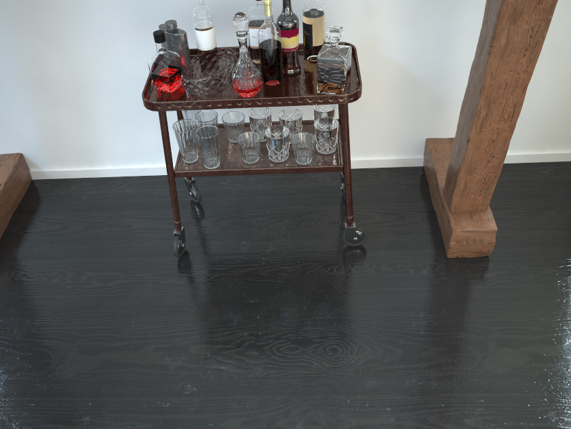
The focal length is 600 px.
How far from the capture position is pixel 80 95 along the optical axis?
8.75 feet

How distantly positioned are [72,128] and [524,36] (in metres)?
1.97

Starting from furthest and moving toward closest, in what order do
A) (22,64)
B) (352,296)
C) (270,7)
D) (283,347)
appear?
(22,64)
(352,296)
(283,347)
(270,7)

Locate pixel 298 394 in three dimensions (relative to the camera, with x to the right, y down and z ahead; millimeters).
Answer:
(44, 601, 2003)

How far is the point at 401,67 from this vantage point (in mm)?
2565

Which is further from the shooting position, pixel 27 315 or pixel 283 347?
pixel 27 315

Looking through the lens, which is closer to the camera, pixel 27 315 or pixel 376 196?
pixel 27 315

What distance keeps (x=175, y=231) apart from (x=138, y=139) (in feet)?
1.98

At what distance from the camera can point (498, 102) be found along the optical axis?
1.99m

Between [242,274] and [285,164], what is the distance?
0.48 meters

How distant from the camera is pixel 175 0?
93.7 inches

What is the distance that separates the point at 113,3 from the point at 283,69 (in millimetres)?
782

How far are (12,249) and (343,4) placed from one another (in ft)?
5.71

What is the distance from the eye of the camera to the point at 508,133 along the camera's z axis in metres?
2.09

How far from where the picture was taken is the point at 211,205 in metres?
2.76

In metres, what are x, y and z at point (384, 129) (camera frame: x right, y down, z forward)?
(0.45, -0.39, 2.77)

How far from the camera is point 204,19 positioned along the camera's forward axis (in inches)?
83.0

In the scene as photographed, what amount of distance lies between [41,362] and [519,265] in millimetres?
1848

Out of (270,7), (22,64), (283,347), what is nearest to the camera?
(270,7)

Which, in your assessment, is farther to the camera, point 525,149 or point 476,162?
point 525,149

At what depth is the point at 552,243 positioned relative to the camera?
247 centimetres

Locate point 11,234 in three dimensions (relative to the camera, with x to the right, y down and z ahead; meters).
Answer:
(-1.23, 0.09, 2.67)

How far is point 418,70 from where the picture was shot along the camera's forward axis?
2.57 meters
